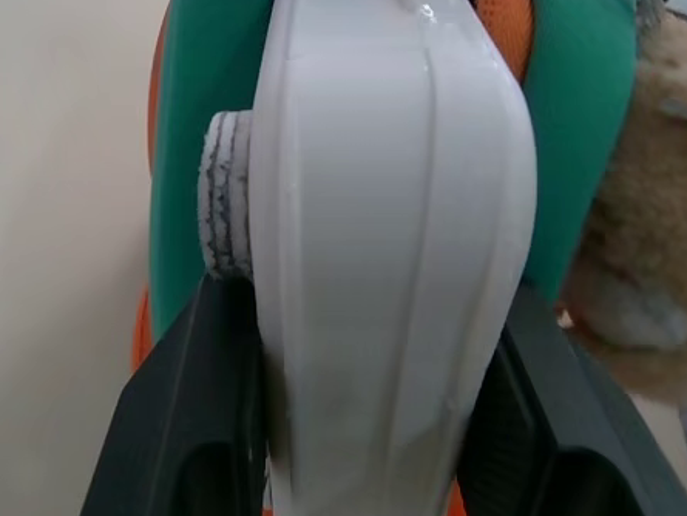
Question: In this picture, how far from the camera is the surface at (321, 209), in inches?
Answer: 2.2in, roughly.

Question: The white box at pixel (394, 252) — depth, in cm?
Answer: Close to 5.7cm.

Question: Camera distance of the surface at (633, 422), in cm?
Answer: I'd estimate 6.3cm.

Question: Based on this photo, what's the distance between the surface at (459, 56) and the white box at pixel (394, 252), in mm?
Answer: Best guess: 21mm.

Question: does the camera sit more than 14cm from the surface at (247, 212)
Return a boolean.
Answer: False

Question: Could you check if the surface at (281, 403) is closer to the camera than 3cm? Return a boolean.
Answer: False

